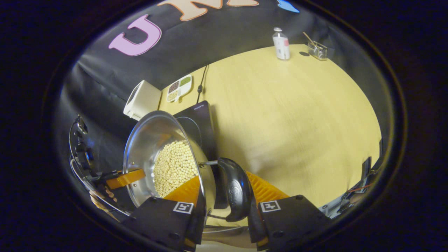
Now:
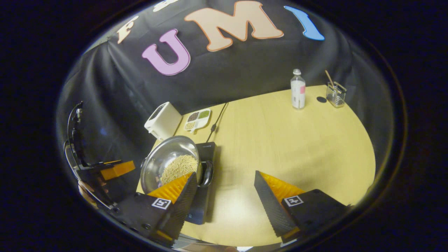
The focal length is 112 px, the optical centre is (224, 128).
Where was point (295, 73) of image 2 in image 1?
[276, 30]
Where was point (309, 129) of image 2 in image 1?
[302, 77]
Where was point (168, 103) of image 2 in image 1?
[143, 82]
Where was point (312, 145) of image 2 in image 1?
[309, 91]
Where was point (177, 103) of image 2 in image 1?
[153, 79]
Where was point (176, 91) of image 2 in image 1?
[149, 68]
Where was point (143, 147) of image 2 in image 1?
hidden
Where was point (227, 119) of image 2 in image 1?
[212, 78]
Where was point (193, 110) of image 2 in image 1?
[172, 81]
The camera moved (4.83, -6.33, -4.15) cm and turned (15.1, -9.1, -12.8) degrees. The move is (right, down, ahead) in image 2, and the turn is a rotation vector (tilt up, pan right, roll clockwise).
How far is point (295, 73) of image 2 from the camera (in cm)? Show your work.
Same point in image 1: (276, 30)
Lens distortion: too large to triangulate
Depth: about 30.0 cm
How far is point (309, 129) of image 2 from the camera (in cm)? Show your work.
Same point in image 1: (302, 77)
Lens distortion: too large to triangulate
Depth: about 31.6 cm
